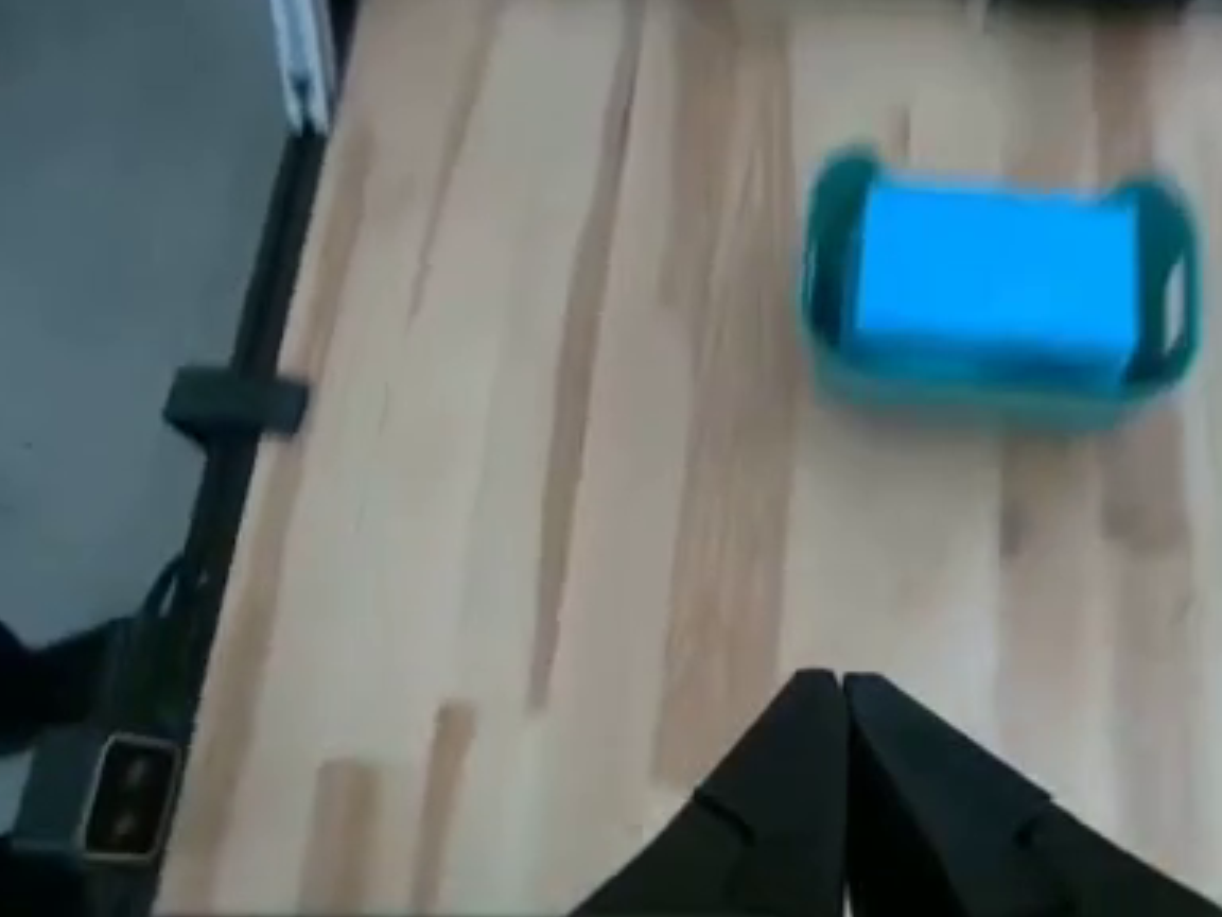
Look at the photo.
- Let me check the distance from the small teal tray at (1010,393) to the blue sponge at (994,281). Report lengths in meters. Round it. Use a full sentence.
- The distance of the small teal tray at (1010,393) from the blue sponge at (994,281) is about 0.04 meters.
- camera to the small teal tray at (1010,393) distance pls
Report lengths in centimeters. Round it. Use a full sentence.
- The depth of the small teal tray at (1010,393) is 40 centimeters.
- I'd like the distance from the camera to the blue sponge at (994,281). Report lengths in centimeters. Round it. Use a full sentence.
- From the lens, the blue sponge at (994,281) is about 39 centimeters away.
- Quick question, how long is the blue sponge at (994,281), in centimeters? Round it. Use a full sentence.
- Tip to tip, the blue sponge at (994,281) measures about 11 centimeters.
